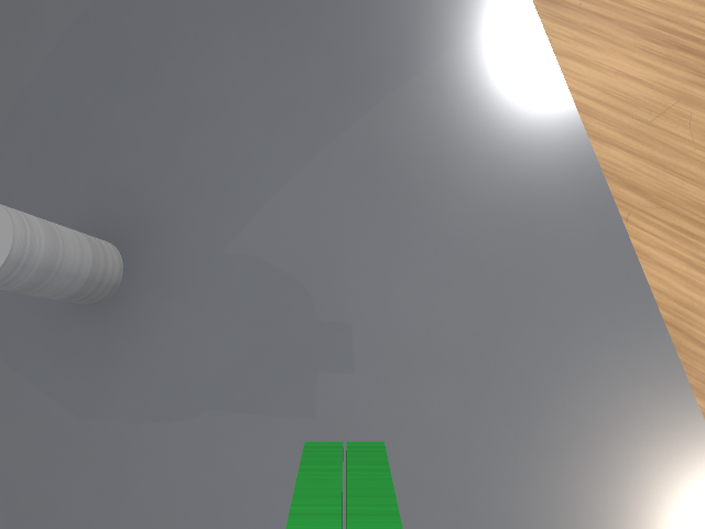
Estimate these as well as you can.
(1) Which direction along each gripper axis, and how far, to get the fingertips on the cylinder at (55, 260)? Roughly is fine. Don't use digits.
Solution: Left eleven centimetres; up five centimetres; forward eight centimetres
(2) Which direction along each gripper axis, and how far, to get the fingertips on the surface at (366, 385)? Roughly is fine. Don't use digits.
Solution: Right one centimetre; up one centimetre; forward seven centimetres
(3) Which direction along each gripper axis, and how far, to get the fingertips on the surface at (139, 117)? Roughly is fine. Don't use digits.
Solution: Left ten centimetres; up twelve centimetres; forward thirteen centimetres
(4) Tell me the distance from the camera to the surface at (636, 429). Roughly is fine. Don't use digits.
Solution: Eighteen centimetres
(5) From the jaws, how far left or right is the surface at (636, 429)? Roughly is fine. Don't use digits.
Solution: Right ten centimetres
